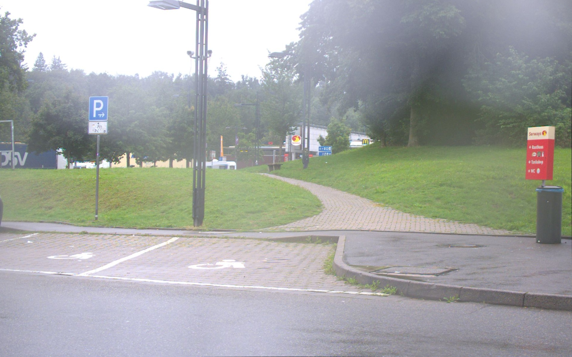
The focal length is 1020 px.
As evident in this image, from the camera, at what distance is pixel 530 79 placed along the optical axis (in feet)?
133

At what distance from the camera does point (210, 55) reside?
76.3ft

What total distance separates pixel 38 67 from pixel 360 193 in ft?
96.0

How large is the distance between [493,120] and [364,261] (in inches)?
1204

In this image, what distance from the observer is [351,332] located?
9.30 metres

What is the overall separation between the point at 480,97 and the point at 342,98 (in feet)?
31.4

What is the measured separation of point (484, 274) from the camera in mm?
12903

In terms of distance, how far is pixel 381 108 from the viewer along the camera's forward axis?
50.6 m

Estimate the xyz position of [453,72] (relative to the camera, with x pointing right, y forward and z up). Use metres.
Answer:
(8.25, 49.73, 4.99)

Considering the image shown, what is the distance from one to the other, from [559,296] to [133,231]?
12.9 m

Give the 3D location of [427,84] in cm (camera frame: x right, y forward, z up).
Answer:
(648, 4596, 403)

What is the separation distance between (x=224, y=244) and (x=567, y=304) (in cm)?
972

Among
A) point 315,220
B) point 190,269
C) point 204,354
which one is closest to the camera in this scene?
point 204,354

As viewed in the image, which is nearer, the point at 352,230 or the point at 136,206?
the point at 352,230

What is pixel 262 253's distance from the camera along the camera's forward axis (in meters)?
17.8

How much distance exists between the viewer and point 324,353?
8285 mm

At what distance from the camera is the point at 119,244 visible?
19.9m

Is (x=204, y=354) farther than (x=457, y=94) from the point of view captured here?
No

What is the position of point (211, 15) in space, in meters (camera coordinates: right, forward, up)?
(-1.67, 23.24, 3.60)

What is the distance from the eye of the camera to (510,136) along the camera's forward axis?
4313 centimetres

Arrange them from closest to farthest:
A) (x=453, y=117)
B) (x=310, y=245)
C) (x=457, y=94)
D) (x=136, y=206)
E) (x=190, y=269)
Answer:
(x=190, y=269)
(x=310, y=245)
(x=136, y=206)
(x=457, y=94)
(x=453, y=117)

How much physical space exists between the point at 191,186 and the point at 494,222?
32.4 feet

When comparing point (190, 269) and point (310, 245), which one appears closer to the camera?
point (190, 269)
